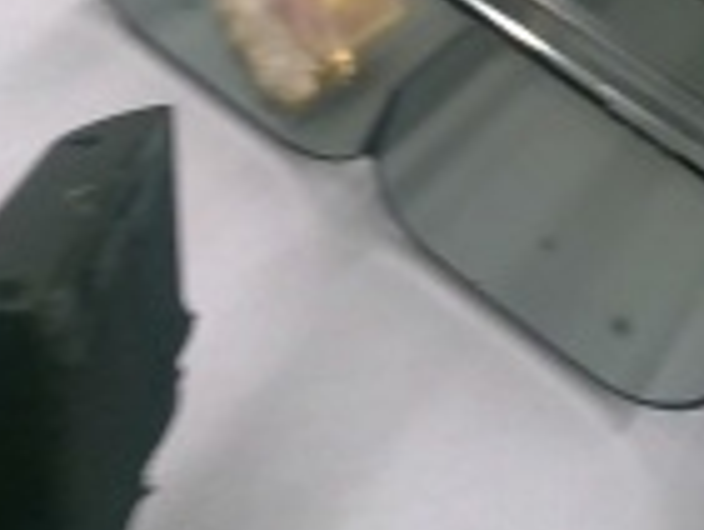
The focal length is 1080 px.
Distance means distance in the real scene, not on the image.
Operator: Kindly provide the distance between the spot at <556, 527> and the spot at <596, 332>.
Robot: 3.0 cm
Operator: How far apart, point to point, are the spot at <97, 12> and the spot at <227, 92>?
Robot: 2.7 cm
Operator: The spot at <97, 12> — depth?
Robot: 17.6 cm
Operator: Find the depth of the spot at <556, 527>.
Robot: 14.5 cm
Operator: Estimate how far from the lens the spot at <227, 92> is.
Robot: 17.1 cm
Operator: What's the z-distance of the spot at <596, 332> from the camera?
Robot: 15.9 cm
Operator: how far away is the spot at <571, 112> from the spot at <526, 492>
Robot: 5.1 cm
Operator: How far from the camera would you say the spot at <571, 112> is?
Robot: 13.1 cm
